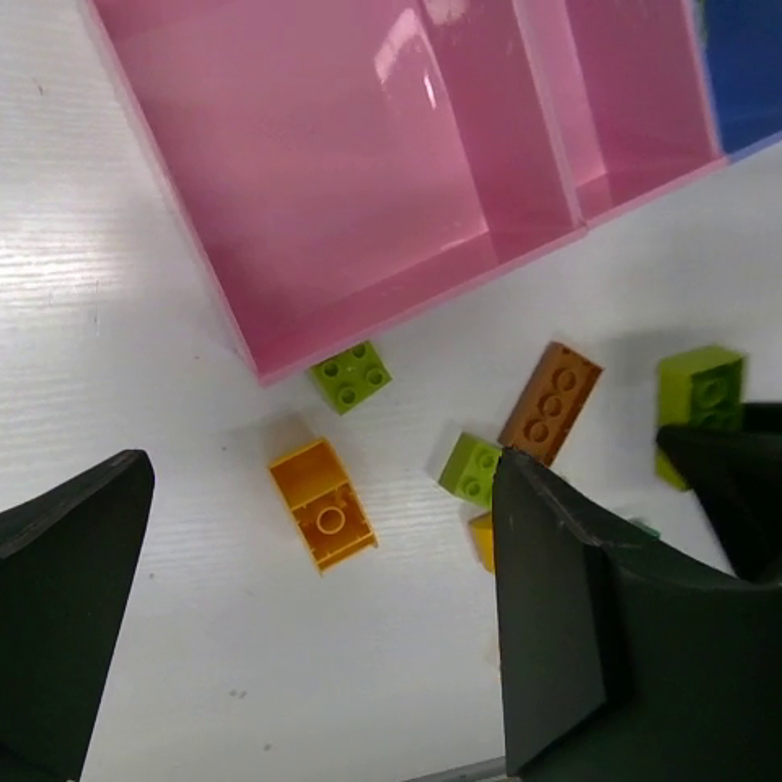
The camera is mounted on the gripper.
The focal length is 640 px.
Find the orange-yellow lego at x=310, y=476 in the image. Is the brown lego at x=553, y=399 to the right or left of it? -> right
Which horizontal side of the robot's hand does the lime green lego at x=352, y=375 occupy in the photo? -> right
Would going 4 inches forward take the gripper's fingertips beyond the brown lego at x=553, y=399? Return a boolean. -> false
